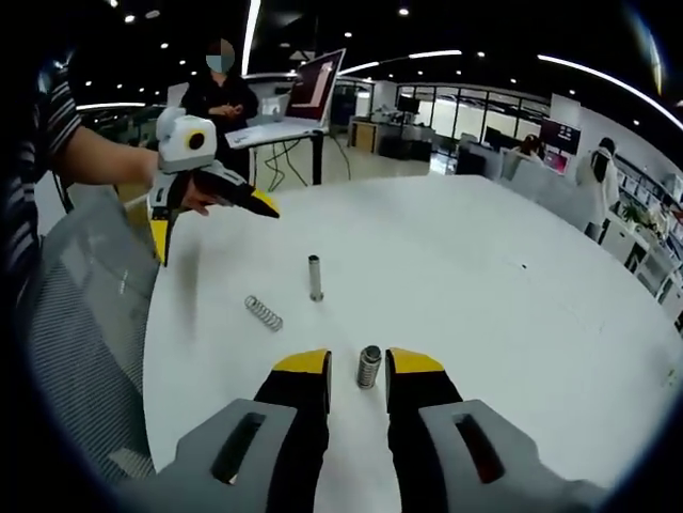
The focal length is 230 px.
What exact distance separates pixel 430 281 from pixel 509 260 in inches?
7.83

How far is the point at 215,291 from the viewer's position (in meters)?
0.259

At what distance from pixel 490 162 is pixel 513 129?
51.74 inches

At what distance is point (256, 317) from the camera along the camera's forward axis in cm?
23.2

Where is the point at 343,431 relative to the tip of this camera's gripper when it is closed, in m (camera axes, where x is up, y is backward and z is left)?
(-0.078, -0.014, 0.010)

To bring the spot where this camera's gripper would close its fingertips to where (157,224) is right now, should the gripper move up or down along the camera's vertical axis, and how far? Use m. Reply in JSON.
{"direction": "up", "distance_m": 0.089}

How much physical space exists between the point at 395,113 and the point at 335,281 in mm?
5432

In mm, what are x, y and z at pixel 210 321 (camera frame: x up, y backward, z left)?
(-78, -218, 162)

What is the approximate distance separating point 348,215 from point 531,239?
1.515ft

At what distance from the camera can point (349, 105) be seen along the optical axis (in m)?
4.729

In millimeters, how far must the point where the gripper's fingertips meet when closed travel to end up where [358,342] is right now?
94

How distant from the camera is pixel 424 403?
2.42 inches

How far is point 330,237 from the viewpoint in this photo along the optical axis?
379 mm

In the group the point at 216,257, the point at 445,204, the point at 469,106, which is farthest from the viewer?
the point at 469,106

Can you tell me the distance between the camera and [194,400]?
0.453 ft

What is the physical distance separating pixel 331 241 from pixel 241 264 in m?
0.149

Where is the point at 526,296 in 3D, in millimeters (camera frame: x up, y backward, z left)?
(-66, -270, -274)

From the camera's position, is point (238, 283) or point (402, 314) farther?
point (238, 283)

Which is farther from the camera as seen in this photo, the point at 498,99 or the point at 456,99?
the point at 456,99

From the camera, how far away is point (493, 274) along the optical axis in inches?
12.38

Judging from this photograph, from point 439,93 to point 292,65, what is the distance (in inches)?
146.29

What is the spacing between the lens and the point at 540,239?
437mm

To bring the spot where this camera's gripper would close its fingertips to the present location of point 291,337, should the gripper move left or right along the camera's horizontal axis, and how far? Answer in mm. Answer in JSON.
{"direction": "left", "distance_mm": 64}

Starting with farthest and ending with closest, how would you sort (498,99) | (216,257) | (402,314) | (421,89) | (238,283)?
(421,89) → (498,99) → (216,257) → (238,283) → (402,314)

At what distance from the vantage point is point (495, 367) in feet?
0.596

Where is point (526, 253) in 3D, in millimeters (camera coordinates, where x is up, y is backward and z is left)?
(1, -375, -375)

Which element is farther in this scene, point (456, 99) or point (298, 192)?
point (456, 99)
